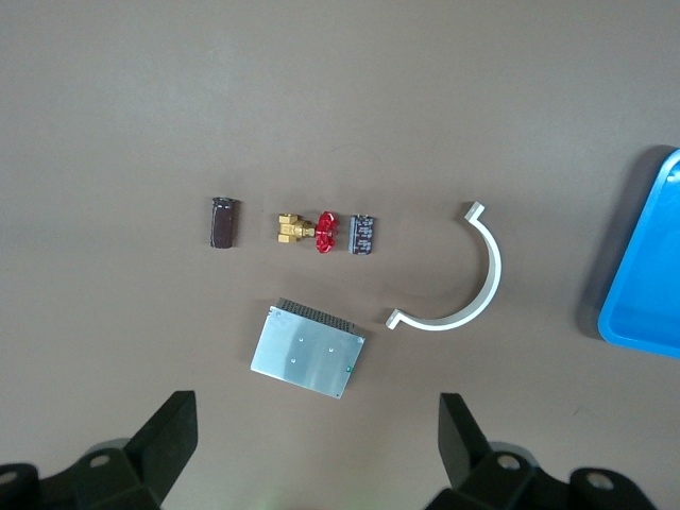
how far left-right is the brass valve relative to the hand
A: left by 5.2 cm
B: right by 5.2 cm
A
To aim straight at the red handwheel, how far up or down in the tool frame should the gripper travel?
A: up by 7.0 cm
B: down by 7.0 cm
A
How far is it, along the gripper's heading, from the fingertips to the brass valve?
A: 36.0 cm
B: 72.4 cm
A
